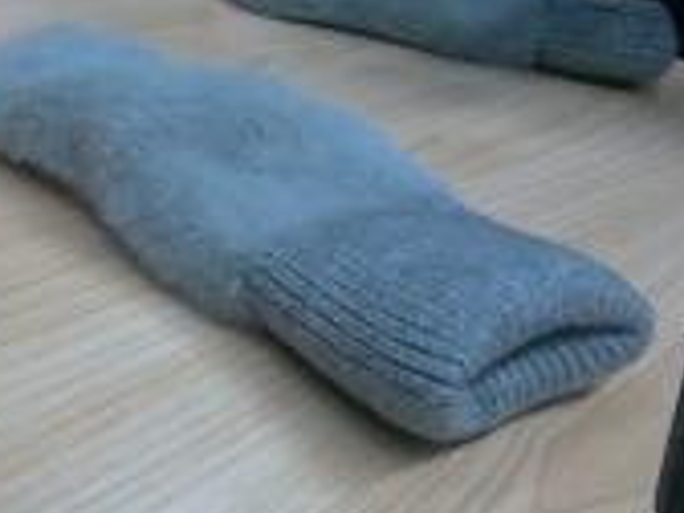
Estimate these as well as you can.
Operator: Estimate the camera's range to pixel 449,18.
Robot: It's 17.9 inches away.
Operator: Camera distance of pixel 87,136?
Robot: About 9.9 inches from the camera.
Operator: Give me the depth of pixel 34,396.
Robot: The depth is 7.4 inches.
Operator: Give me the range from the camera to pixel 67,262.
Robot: Looks like 9.3 inches.
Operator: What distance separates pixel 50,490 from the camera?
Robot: Approximately 6.6 inches.
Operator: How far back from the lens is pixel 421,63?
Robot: About 17.6 inches.
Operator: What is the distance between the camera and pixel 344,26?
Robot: 18.3 inches or so.
